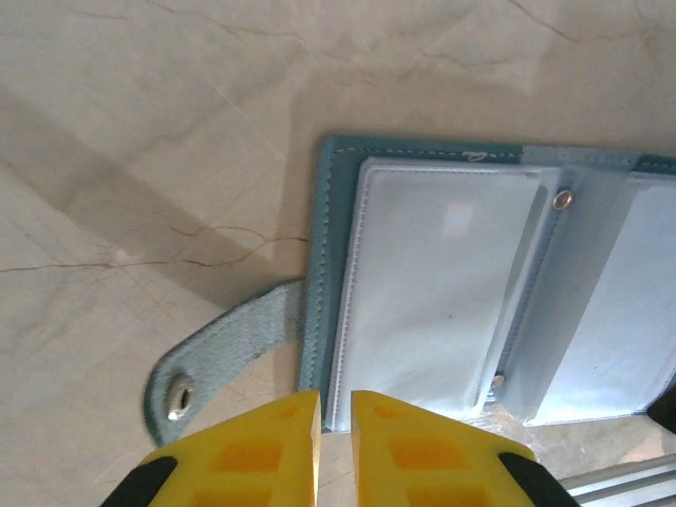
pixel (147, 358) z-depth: 119 mm
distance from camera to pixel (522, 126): 115 mm
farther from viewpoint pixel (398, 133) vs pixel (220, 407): pixel (220, 407)
